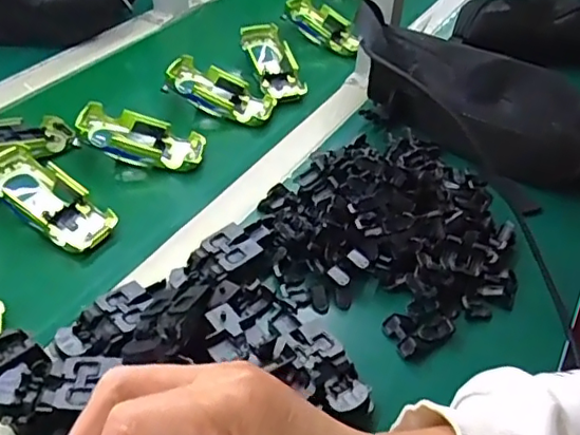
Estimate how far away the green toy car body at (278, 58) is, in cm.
79.1
